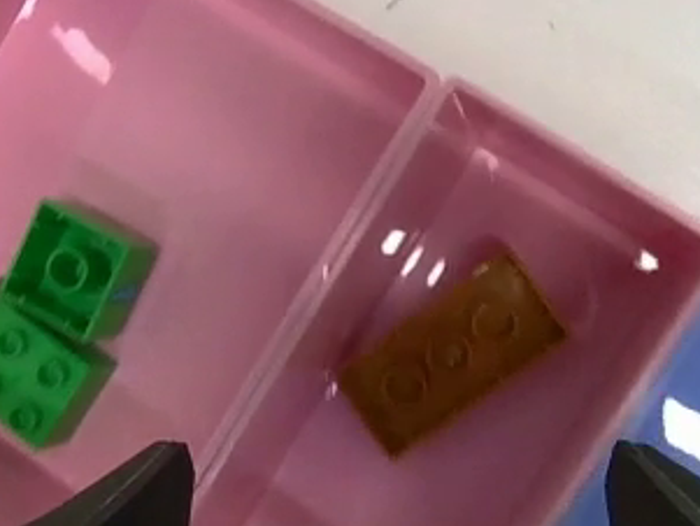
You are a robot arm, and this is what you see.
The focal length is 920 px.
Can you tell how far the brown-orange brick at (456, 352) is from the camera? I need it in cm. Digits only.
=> 26.2
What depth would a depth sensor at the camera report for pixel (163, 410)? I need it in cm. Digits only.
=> 28.9
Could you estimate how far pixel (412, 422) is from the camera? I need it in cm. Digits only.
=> 26.4
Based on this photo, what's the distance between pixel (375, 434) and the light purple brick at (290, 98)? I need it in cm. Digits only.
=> not found
